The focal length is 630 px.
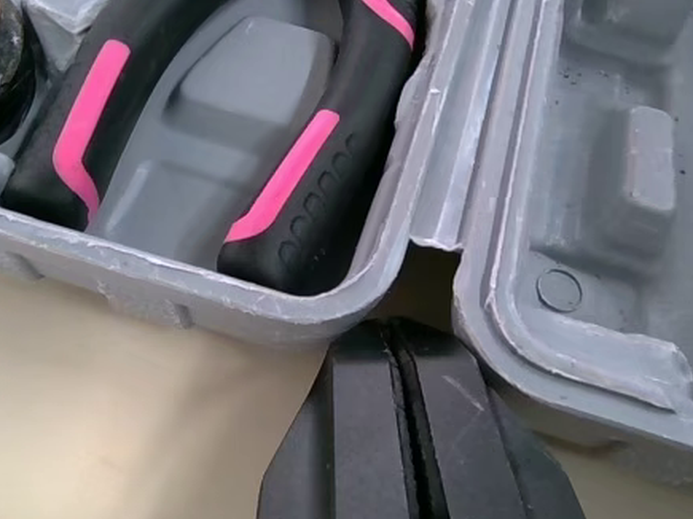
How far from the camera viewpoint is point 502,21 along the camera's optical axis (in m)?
0.110

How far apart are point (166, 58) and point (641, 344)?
88mm

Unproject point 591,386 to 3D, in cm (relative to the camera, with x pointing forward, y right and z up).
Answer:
(7.8, 3.0, -1.6)

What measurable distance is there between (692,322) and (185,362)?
0.084 metres

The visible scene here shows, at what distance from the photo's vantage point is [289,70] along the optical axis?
0.115 metres

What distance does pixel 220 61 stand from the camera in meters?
0.115

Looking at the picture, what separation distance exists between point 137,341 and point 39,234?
0.095 feet

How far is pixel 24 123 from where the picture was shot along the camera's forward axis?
0.351 ft

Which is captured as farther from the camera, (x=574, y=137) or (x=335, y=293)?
(x=574, y=137)

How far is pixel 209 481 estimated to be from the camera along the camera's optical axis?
9.5cm

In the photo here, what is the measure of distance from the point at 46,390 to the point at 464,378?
0.067 meters

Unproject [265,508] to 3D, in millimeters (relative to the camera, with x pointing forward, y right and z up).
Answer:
(60, -8, -24)

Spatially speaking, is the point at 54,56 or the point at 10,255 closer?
the point at 10,255

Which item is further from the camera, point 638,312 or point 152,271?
point 638,312

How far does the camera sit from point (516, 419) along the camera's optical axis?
0.071 metres

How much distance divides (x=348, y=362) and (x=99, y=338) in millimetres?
49

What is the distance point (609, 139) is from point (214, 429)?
8.7 centimetres

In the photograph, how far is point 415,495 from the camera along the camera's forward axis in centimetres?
6.1

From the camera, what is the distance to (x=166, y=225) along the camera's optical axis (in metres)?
0.105

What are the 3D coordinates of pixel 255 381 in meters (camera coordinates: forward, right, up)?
(0.102, -0.015, -0.020)

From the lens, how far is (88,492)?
0.092 meters
